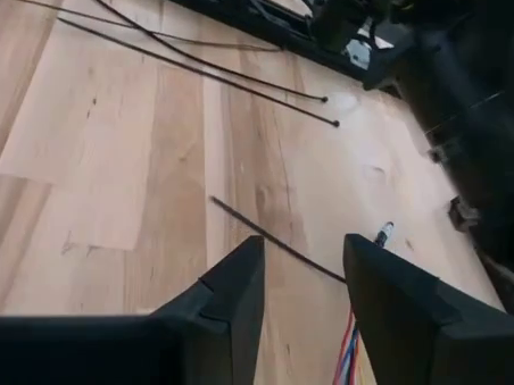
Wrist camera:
Which way should the wrist camera pan, right or left, to push the thin dark strip seen at (102, 3) out of the image soonest?
Right
Hit the thin dark strip seen at (102, 3) sideways toward the farthest side edge of the frame. Which way is that, left or right?
Right
